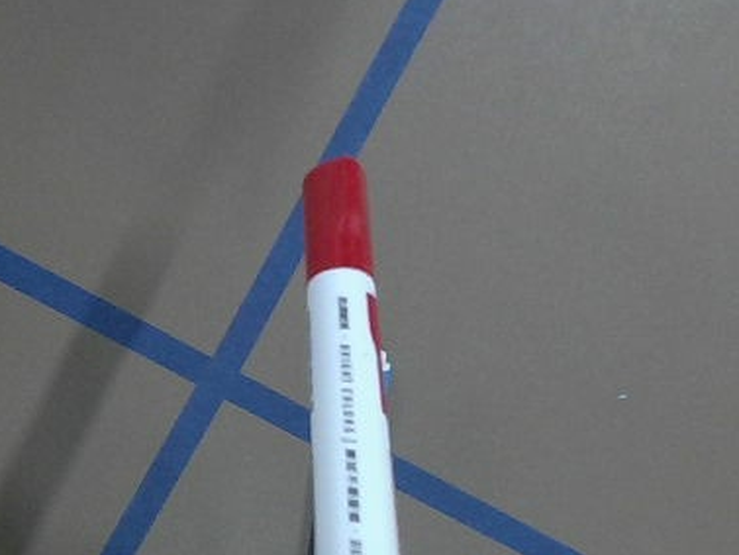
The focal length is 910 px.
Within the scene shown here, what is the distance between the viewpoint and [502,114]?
29.8 centimetres

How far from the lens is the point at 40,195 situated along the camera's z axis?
0.271 metres

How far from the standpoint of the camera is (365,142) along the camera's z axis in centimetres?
29.0

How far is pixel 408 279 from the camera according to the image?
0.298 meters

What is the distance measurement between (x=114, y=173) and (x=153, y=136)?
17mm

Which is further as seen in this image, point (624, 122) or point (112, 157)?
point (624, 122)

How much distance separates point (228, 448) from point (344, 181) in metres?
0.142

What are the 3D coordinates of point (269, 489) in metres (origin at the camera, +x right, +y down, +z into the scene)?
(-0.033, 0.070, 0.295)

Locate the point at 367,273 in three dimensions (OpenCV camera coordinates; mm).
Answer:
(0, -1, 166)

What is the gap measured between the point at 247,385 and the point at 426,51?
0.120 metres

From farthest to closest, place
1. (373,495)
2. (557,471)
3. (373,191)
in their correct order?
(557,471), (373,191), (373,495)

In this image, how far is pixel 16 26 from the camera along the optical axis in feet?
0.868

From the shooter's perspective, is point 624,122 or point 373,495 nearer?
point 373,495

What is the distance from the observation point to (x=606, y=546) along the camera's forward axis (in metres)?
0.323

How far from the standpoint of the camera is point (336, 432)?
0.145 meters

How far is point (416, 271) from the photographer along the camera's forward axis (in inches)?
11.74

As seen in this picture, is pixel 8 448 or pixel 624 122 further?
pixel 624 122

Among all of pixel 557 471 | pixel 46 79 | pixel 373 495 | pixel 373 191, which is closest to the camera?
pixel 373 495

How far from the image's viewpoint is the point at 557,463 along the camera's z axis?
316mm

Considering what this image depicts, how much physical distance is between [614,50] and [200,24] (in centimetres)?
13.3

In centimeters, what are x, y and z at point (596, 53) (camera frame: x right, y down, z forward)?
(7.3, -7.2, 30.3)

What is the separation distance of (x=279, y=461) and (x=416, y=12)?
0.150 meters

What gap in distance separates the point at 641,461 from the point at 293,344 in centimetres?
13.0
